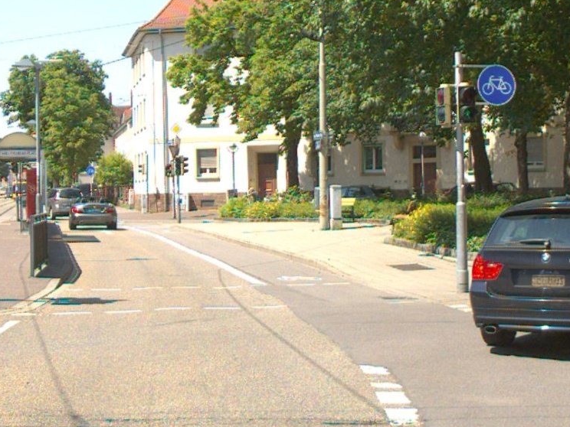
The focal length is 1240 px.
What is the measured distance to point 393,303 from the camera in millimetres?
17334

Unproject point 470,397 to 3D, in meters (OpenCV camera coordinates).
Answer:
(1.38, 1.31, 9.49)

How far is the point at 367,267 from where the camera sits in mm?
24399

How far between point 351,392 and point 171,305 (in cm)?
731

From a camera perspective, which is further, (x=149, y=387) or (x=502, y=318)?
(x=502, y=318)

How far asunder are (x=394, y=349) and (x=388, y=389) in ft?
8.01

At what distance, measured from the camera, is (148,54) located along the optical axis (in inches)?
2822

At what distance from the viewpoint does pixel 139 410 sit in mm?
8664

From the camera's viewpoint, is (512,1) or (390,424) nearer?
(390,424)

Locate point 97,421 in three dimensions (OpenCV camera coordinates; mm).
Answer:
(-1272, 1344, 8361)

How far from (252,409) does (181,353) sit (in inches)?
113

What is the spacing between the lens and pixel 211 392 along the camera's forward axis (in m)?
9.56

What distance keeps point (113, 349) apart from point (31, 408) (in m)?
3.37

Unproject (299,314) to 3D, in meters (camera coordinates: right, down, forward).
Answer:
(0.17, 1.21, 15.59)

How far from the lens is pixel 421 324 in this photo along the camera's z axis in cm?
1429

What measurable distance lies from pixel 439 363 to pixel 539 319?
950mm

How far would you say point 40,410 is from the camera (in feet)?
28.1

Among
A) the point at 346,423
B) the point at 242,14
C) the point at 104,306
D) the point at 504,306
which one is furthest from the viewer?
the point at 242,14

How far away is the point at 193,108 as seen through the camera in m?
65.4

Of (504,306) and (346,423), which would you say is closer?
(346,423)

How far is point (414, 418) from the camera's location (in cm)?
867

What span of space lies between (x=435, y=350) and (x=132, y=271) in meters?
12.6

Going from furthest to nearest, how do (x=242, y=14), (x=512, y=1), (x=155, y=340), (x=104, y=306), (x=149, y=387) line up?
(x=242, y=14)
(x=512, y=1)
(x=104, y=306)
(x=155, y=340)
(x=149, y=387)
